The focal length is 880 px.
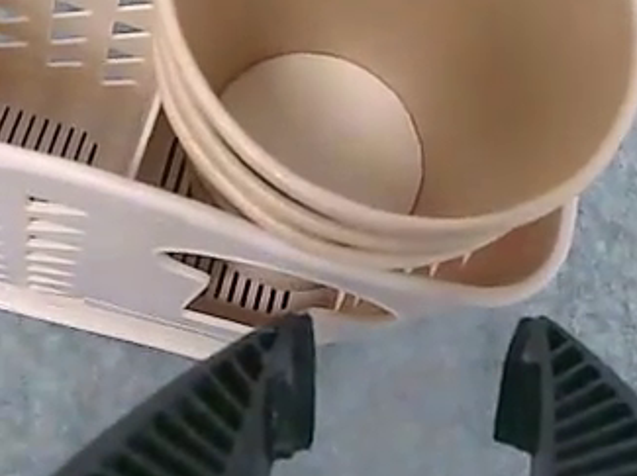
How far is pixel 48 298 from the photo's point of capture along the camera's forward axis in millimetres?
247

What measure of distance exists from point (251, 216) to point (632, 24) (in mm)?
67

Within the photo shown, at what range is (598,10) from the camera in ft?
0.460

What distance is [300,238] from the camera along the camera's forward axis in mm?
141

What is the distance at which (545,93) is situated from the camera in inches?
6.09

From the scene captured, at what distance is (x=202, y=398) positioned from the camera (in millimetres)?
114

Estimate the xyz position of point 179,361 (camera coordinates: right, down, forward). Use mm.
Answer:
(-43, 38, 281)

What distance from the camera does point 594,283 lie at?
0.328 meters

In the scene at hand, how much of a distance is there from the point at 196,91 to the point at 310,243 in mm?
31

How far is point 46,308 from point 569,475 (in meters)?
0.192

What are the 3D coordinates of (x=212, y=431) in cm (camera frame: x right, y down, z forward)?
(-1.3, 2.3, 10.9)

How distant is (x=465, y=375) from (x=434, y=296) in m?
0.162

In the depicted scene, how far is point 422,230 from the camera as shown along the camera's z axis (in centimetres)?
12.9

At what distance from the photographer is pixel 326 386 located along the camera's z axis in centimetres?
29.2

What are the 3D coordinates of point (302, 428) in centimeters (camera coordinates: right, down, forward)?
(-0.2, 2.7, 12.9)

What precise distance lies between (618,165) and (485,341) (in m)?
0.096

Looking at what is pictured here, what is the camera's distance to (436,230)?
0.129m

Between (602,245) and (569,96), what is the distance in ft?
0.651
